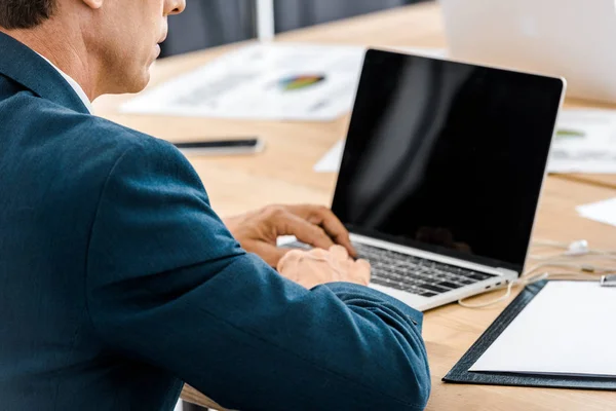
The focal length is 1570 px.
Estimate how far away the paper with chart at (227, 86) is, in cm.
249.6
